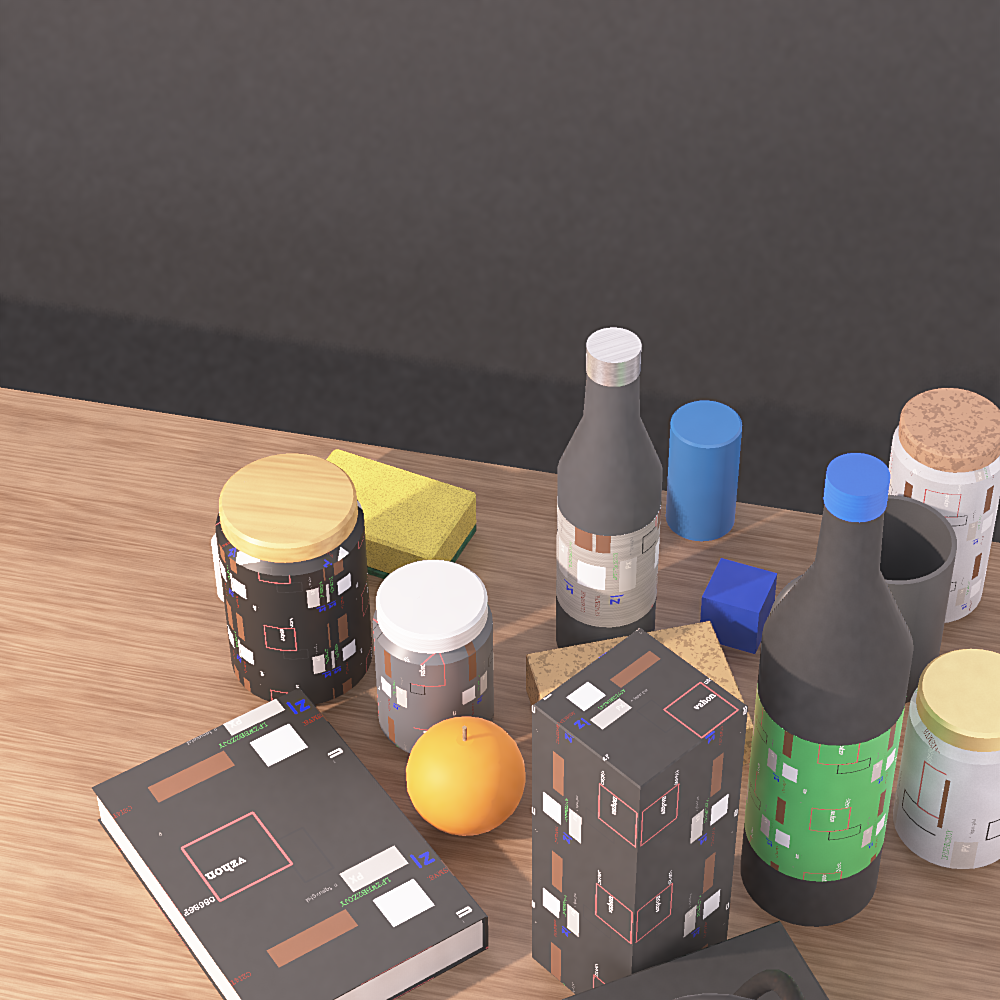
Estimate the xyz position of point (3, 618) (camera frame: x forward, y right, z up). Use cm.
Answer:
(152.0, -30.5, -7.3)

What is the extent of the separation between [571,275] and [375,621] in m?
0.583

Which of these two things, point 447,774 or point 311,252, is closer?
point 447,774

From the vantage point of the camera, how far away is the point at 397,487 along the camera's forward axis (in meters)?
1.554

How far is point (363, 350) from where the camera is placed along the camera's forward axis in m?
2.016

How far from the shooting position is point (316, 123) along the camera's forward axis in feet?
6.136

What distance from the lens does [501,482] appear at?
160.5 cm

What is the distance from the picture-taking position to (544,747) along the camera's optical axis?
3.950 ft

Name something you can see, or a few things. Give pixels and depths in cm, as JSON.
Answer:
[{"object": "cylinder", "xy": [703, 470], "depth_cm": 152.0}, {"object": "bottle", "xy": [828, 716], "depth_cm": 122.9}]

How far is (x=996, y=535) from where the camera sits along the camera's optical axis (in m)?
1.992

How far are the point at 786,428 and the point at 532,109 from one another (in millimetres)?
343

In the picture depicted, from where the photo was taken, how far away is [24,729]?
145.4cm

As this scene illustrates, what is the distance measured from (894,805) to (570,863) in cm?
23.6

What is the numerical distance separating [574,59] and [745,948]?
756 mm

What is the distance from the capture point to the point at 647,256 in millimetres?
1883

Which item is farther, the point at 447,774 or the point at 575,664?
the point at 575,664

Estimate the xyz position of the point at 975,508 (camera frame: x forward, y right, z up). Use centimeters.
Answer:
(144.0, 27.7, -0.5)

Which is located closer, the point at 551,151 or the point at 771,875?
the point at 771,875
